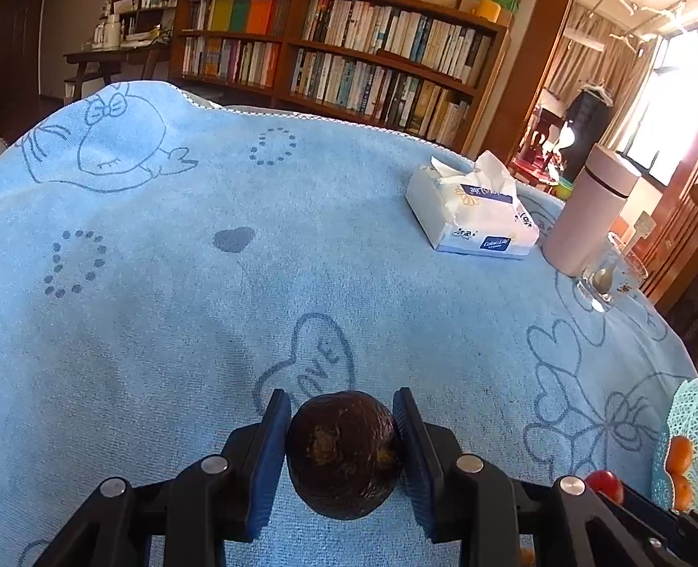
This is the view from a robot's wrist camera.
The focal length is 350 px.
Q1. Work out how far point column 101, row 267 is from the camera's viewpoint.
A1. Its depth is about 199 mm.

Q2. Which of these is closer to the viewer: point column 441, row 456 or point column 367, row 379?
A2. Point column 441, row 456 is nearer.

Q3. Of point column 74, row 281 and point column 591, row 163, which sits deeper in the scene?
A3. Point column 591, row 163 is deeper.

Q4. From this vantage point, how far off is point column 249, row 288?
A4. I'd say 226 mm.

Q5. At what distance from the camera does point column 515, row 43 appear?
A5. I'd say 993 mm.

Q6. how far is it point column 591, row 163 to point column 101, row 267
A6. I get 464 mm.

